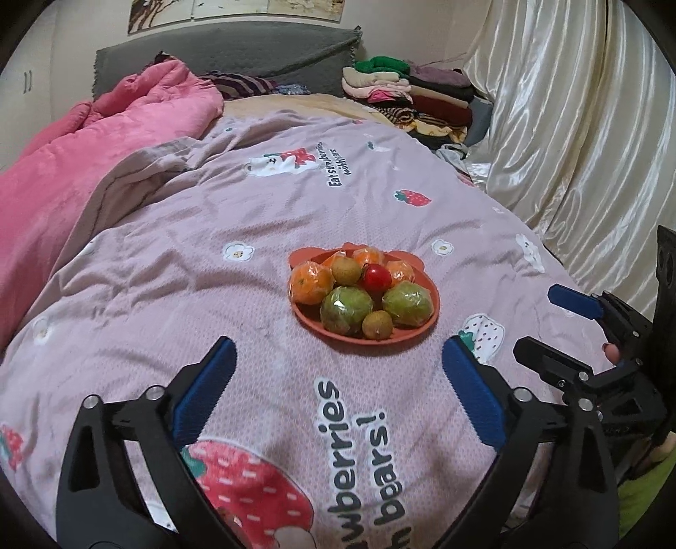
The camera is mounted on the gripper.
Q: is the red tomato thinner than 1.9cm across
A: No
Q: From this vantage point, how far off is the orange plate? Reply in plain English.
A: From the viewpoint of this photo, the orange plate is 22.5cm away.
